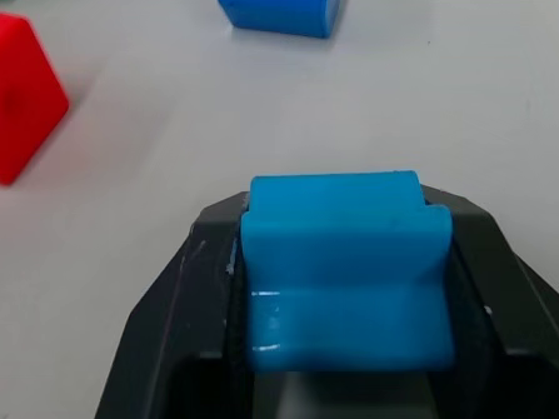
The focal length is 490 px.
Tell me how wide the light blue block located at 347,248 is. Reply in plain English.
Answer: I'd estimate 1.1 inches.
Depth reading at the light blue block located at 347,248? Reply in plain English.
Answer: It's roughly 2.7 inches from the lens.
